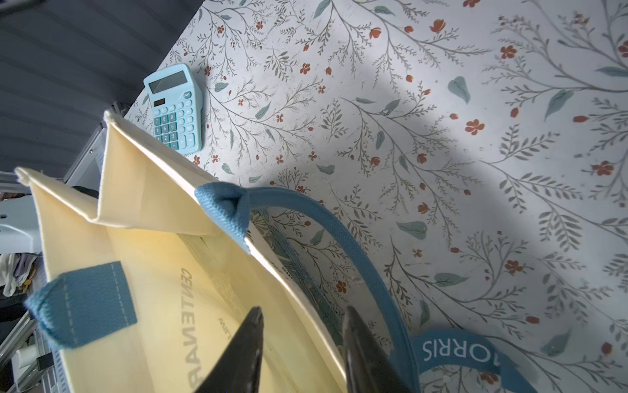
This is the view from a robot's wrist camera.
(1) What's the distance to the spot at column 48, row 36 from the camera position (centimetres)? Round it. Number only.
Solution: 40
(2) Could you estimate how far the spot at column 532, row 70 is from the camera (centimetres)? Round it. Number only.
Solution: 23
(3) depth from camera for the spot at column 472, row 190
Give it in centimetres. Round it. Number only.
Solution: 24
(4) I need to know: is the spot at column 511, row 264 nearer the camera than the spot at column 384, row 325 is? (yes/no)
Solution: Yes.
